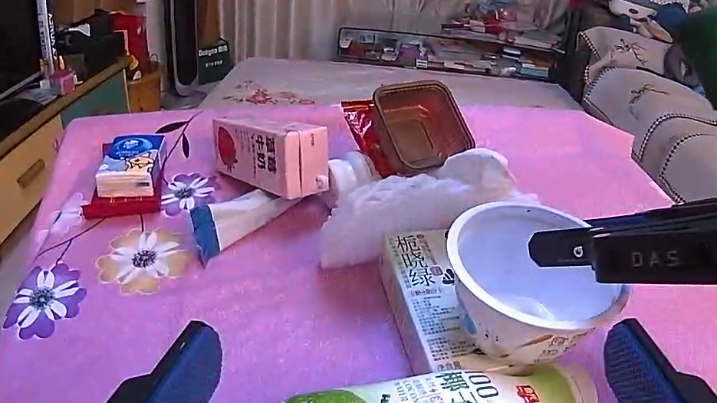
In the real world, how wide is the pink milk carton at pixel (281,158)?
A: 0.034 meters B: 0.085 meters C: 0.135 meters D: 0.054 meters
D
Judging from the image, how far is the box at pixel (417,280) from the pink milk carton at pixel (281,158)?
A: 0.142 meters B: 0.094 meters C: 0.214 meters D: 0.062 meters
A
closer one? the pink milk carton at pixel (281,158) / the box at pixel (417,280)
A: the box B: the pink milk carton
A
